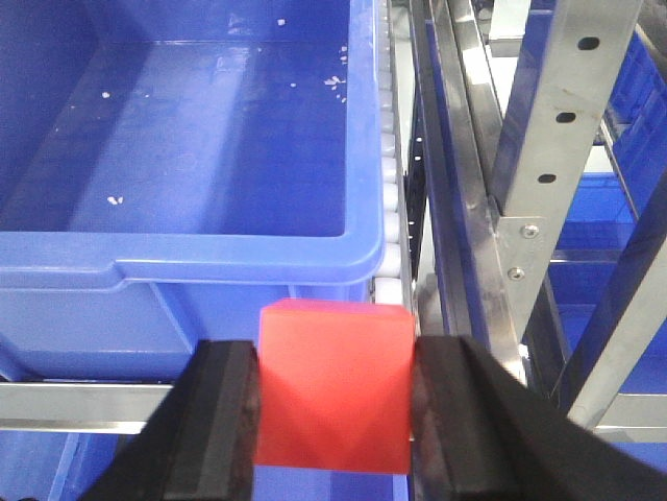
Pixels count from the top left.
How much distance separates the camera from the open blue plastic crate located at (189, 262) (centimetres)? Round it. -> Around 23 centimetres.
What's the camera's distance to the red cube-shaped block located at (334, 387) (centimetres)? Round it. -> The red cube-shaped block located at (334, 387) sits about 11 centimetres away.
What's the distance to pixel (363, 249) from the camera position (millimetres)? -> It's about 233 millimetres away.
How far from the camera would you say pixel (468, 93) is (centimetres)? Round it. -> I'd estimate 57 centimetres.
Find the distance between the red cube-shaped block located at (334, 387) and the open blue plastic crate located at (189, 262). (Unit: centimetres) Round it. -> Best guess: 14 centimetres.
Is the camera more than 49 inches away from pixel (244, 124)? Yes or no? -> No
